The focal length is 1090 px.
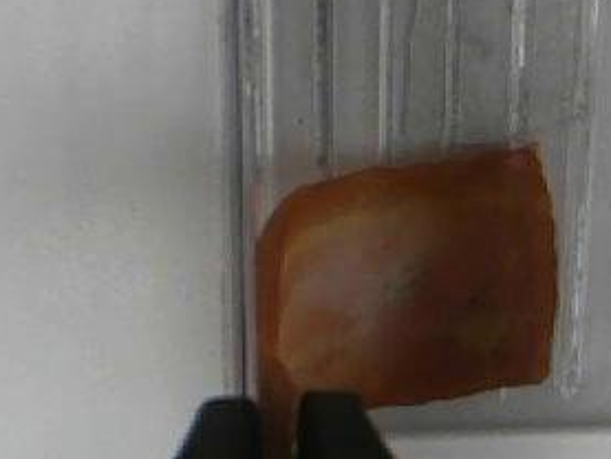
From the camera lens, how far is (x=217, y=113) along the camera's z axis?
180mm

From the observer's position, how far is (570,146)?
186 mm

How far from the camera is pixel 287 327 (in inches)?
7.07

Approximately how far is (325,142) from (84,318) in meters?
0.052

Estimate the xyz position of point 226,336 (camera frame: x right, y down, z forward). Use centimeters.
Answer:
(-1.4, 1.9, 19.2)

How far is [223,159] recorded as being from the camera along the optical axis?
182 mm

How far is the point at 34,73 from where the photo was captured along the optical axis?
0.576 ft

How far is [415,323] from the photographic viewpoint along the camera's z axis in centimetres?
18.7

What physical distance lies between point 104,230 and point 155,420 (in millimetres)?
36

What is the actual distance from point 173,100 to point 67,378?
5.3 cm

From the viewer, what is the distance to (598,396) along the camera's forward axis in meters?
0.201

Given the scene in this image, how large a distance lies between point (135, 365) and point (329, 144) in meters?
0.052

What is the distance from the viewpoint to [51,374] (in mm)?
191

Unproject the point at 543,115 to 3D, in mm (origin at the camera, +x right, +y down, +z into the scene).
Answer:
(40, -19, 185)

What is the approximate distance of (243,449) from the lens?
0.339 ft

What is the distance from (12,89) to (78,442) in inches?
2.52

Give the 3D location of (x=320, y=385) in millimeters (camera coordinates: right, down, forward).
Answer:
(3, 26, 186)
